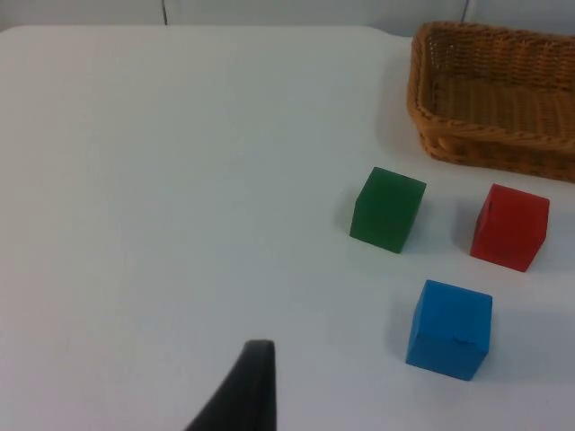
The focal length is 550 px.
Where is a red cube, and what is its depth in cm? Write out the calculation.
Location: (509, 235)
Endpoints: (500, 264), (522, 192)
Apparent span = √((522 - 500)² + (264 - 192)²) = 75 px
Physical span ≈ 6.5 cm
Depth = focal length × physical span / apparent span = 550 × 6.5 / 75 = 47.7 cm
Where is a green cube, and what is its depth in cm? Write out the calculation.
Location: (388, 201)
Endpoints: (373, 244), (398, 174)
Apparent span = √((398 - 373)² + (244 - 174)²) = 74 px
Physical span ≈ 6.7 cm
Depth = focal length × physical span / apparent span = 550 × 6.7 / 74 = 49.8 cm
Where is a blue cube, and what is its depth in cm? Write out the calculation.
Location: (452, 316)
Endpoints: (440, 372), (462, 288)
Apparent span = √((462 - 440)² + (372 - 288)²) = 87 px
Physical span ≈ 6.6 cm
Depth = focal length × physical span / apparent span = 550 × 6.6 / 87 = 41.7 cm
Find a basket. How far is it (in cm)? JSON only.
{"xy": [491, 89], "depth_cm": 64.7}
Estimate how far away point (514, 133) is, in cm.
51.4
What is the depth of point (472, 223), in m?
0.526
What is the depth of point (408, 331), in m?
0.448
